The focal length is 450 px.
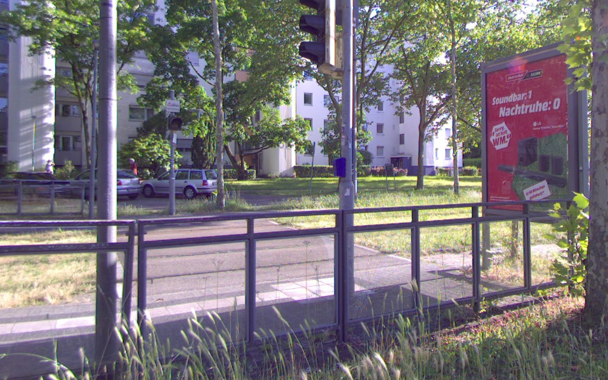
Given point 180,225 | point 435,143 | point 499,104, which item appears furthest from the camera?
point 435,143

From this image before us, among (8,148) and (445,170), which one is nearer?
(8,148)

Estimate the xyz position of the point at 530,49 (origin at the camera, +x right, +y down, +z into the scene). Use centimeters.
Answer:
(272, -161, 520)

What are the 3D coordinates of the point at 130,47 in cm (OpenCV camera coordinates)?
(-1323, -1048, 3501)

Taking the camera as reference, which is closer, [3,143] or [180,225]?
[180,225]

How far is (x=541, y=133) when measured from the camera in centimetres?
505

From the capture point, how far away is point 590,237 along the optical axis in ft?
11.9

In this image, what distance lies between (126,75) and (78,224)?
2540 cm

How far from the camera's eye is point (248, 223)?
36.9 feet

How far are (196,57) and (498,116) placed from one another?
42309mm

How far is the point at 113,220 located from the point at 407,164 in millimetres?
48133

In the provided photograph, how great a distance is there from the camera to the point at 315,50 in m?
4.49

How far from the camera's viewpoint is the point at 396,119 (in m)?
58.2

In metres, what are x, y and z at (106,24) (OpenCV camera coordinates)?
(-1.22, -0.98, 2.82)

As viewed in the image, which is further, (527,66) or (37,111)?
(37,111)

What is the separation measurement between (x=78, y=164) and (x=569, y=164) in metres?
39.0

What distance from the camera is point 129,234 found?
9.37 m

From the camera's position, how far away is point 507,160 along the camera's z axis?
18.1ft

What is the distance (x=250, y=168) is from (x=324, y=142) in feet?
24.0

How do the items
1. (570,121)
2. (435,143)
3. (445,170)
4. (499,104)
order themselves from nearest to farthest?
1. (570,121)
2. (499,104)
3. (445,170)
4. (435,143)

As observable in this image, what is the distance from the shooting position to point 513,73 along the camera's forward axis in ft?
17.6

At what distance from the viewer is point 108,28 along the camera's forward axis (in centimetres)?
282

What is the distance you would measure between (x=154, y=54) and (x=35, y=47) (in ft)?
22.1
